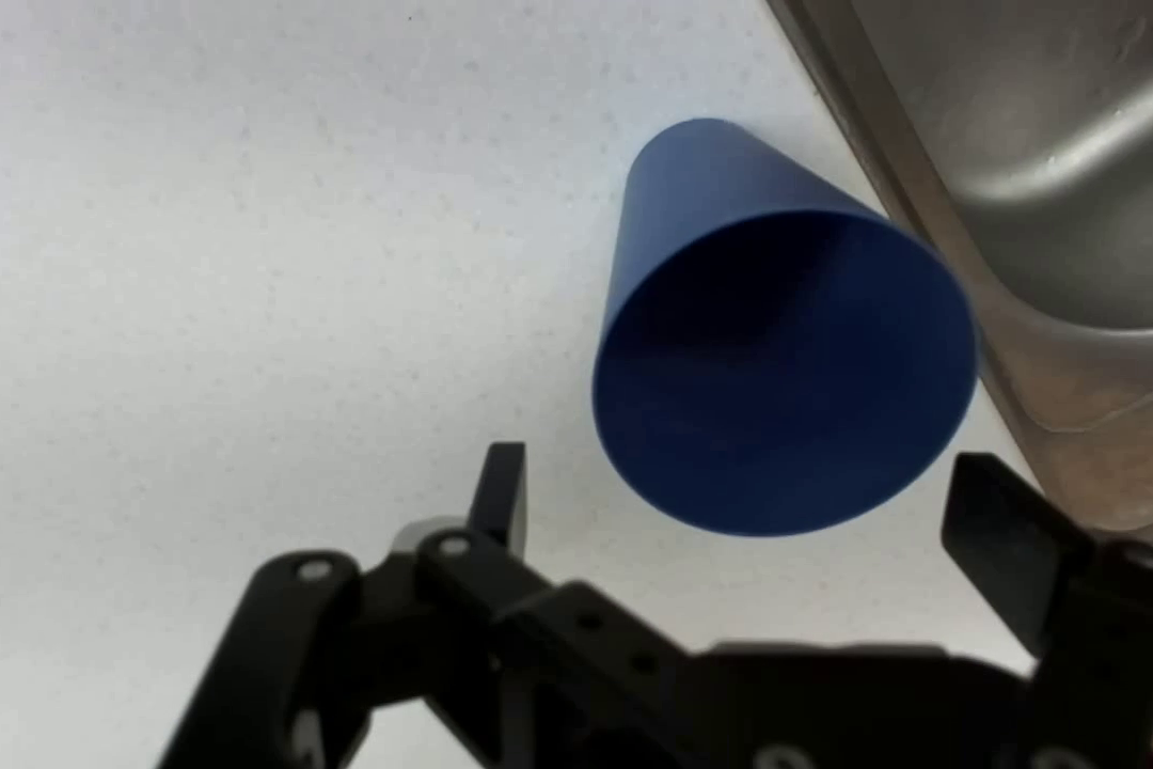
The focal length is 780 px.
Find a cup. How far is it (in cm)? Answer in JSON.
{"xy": [783, 388], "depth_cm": 25.1}
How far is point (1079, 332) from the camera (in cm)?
37.3
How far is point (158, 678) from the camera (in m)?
0.45
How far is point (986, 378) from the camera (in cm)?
36.3
